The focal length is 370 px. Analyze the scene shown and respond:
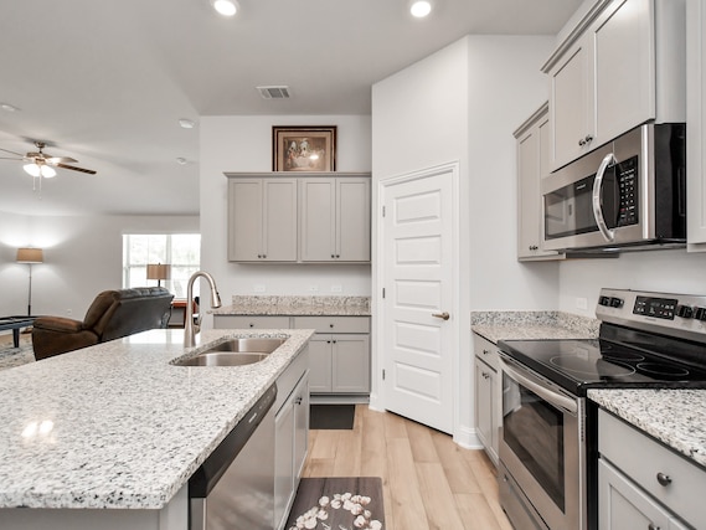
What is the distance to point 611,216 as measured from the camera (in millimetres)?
1411

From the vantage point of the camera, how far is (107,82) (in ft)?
11.6

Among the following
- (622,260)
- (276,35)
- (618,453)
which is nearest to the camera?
(618,453)

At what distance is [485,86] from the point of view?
2.70 metres

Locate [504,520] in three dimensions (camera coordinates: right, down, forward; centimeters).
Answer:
(77, 130, 182)

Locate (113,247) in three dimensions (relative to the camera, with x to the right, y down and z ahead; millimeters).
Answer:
(-5441, -395, 8613)

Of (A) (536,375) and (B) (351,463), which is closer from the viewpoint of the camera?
(A) (536,375)

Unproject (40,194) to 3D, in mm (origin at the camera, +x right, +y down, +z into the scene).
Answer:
(-6100, -1383, 7460)

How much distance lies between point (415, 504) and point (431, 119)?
8.83 ft

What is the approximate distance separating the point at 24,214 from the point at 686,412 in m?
11.3

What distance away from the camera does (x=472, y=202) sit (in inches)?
105

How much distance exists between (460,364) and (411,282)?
0.76 meters

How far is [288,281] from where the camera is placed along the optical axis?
413 cm

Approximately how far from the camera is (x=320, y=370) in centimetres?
350

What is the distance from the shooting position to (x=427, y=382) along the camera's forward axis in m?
2.89

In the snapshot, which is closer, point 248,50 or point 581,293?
point 581,293

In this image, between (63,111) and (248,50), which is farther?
(63,111)

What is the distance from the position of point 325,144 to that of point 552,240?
285 cm

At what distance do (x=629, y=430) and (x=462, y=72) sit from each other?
8.52ft

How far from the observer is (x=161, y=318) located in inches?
206

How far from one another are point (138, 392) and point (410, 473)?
5.86ft

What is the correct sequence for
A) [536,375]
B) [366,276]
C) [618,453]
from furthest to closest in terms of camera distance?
[366,276] > [536,375] > [618,453]

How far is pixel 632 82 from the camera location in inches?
51.5
